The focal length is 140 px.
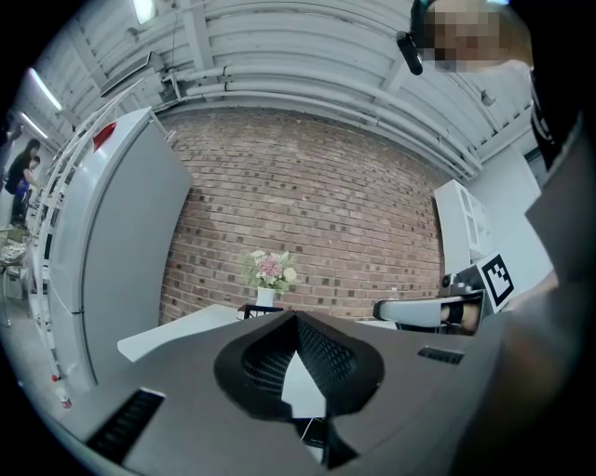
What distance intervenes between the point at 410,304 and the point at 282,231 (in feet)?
2.576

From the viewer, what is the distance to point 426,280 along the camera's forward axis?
92.0 centimetres

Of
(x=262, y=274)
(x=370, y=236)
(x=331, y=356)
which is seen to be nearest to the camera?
(x=331, y=356)

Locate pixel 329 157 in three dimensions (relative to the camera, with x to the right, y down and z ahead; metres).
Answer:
(0.256, -0.654, 1.063)

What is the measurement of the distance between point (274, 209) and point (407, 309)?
86.0 centimetres

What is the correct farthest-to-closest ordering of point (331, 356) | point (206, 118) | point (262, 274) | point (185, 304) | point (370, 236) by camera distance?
point (206, 118) > point (370, 236) > point (185, 304) > point (262, 274) > point (331, 356)

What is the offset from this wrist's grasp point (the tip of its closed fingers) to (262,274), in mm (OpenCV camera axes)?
(-103, 49, 248)

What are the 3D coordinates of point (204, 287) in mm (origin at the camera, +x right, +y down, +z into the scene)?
(-562, 310, 725)

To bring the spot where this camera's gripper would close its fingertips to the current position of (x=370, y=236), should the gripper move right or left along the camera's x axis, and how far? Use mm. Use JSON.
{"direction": "right", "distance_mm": 503}

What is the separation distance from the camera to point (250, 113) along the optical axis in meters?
1.112

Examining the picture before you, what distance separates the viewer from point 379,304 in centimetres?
14.4

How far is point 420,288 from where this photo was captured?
0.896 metres

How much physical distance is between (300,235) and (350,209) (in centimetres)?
41.9

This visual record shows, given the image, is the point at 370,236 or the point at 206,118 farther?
the point at 206,118

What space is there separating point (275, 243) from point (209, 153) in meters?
0.935

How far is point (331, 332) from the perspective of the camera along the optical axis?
0.234ft

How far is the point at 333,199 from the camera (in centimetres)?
96.8

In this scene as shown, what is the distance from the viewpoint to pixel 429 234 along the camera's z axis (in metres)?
1.033

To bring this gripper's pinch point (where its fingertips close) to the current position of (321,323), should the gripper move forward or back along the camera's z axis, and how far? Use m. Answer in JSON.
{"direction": "back", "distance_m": 0.022}

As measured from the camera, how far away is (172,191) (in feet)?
2.077

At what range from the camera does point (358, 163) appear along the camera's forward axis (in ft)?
3.593

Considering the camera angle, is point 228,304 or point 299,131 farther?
point 299,131

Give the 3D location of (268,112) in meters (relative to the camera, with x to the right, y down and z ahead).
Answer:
(-0.302, -1.272, 1.143)

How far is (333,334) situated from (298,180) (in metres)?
1.008

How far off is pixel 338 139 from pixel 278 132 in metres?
0.552

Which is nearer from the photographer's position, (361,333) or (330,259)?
(361,333)

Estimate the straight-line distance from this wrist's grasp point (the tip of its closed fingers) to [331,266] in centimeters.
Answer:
78.0
